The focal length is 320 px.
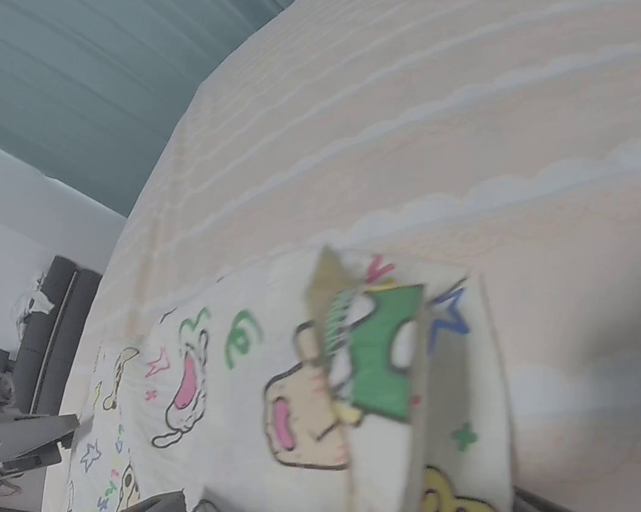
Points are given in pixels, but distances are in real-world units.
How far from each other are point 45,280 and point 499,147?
2.20 m

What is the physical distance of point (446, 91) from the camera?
0.574 ft

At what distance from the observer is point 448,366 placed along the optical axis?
8.7cm

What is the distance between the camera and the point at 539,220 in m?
0.10

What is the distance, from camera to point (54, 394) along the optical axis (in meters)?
1.28

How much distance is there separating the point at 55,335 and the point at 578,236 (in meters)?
2.12

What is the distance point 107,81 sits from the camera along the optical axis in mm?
1315

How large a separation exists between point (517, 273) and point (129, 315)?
376 mm

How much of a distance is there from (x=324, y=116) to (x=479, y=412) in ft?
0.79

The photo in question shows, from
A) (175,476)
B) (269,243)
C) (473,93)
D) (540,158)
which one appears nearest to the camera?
(175,476)

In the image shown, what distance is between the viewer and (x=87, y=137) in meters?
1.56

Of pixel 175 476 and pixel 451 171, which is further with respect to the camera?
pixel 451 171

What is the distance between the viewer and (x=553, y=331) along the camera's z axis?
7.9 cm

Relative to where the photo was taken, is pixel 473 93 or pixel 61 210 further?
pixel 61 210

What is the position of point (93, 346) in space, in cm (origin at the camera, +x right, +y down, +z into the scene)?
(-36.0, 12.3, 42.0)

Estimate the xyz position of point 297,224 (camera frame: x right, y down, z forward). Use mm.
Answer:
(-13, -19, 193)

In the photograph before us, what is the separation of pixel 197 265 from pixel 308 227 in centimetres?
12.5

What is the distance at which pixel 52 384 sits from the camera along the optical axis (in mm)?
1297

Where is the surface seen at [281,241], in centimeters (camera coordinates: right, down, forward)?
(-2.4, -0.9, 19.5)

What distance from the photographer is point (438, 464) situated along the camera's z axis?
72mm

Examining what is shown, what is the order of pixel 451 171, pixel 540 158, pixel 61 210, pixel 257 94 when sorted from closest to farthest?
pixel 540 158, pixel 451 171, pixel 257 94, pixel 61 210

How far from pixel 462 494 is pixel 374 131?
0.630 feet

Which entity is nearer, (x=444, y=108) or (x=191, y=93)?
(x=444, y=108)
